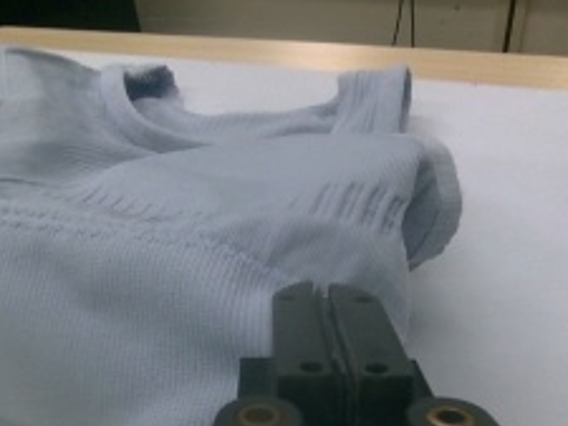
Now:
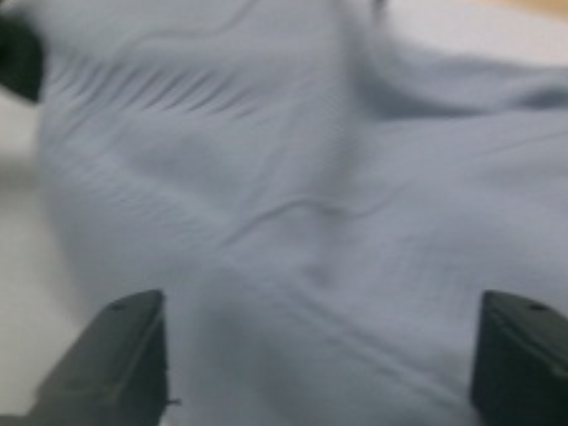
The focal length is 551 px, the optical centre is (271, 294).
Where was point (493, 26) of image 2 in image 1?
[271, 85]
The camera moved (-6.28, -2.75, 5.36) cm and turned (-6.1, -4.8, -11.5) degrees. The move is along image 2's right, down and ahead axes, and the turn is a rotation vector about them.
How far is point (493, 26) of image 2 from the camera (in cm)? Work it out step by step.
Same point in image 1: (271, 85)
Lens distortion: small
With the camera's turn undone = (271, 85) rotated by (6.1, 4.8, 11.5) degrees = (368, 23)
Disparity in x = 368 - 493 = -125 px
Pixels from centre = 368 - 271 = 97 px
Depth = (focal length × move right - pixels from centre × move ahead) / disparity = (551 × (-6.28) - 97 × 5.36) / (-125) = (-3460.28 - 519.92) / (-125) = -3980.2 / (-125) = 31.8 cm
